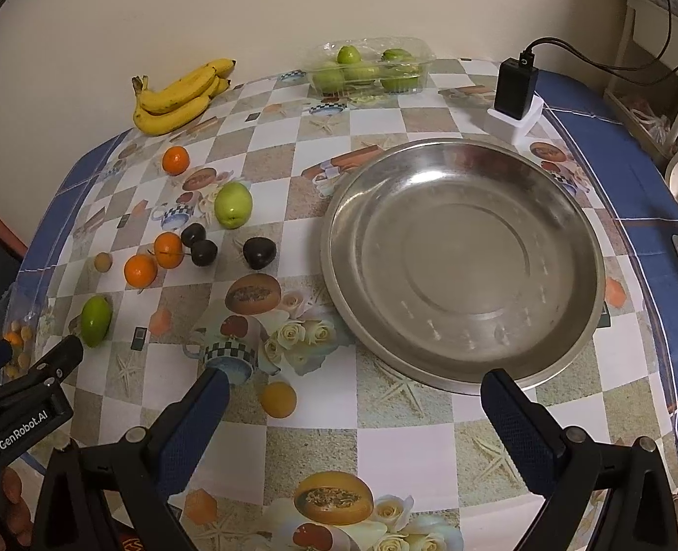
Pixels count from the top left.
From the lens, the surface at 430,188 is about 27.3cm away.
The camera is separated from the surface at 277,84 by 45.3cm.
When the surface at 141,193 and the surface at 126,423 are compared by distance to the camera, the closer is the surface at 126,423.
Given the surface at 489,298 and the surface at 189,291, the farther one from the lens is the surface at 189,291.
The distance between the lens and the surface at 273,254 is 25.5cm.
